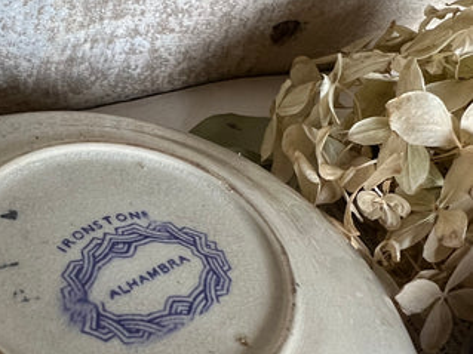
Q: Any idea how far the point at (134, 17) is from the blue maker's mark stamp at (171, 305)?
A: 14.0 cm
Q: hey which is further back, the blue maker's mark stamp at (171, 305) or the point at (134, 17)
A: The point at (134, 17)
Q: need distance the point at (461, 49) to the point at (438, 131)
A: 2.8 cm
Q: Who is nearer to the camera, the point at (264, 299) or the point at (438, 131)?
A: The point at (264, 299)
